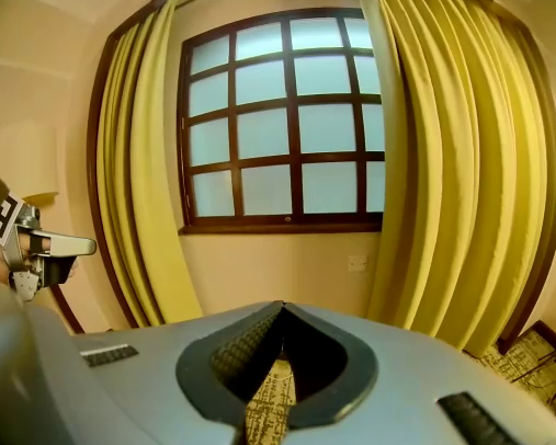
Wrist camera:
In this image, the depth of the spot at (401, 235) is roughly 510 mm.
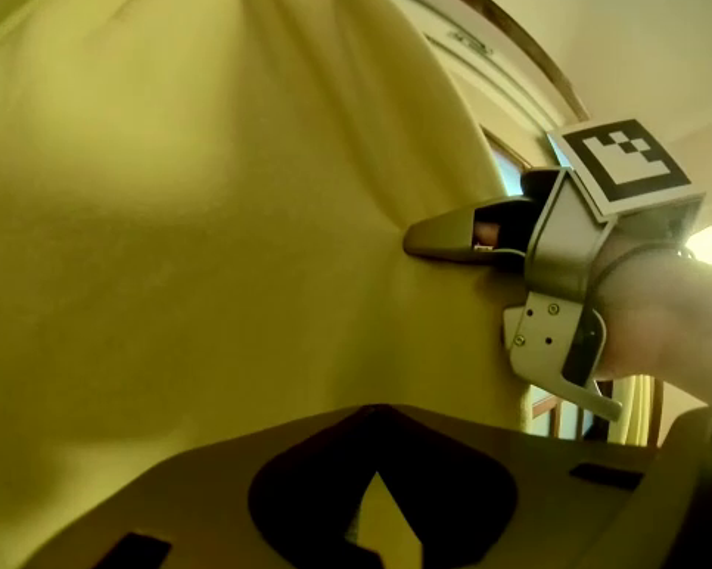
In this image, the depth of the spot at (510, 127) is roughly 721 mm.
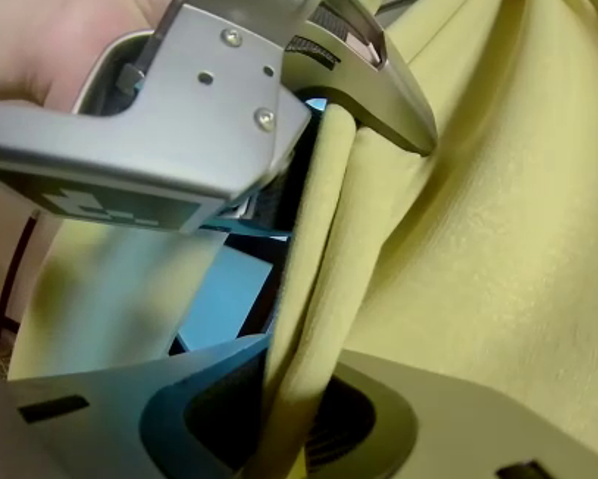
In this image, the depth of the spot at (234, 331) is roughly 338 mm.
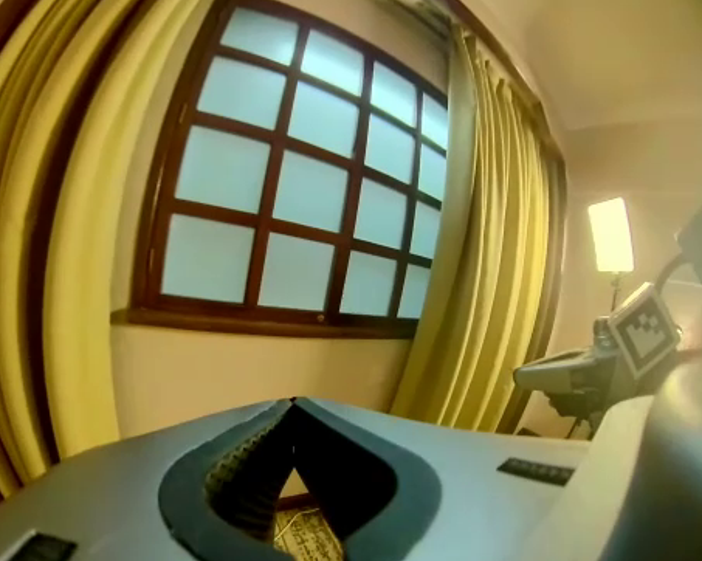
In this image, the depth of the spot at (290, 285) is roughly 694 mm.
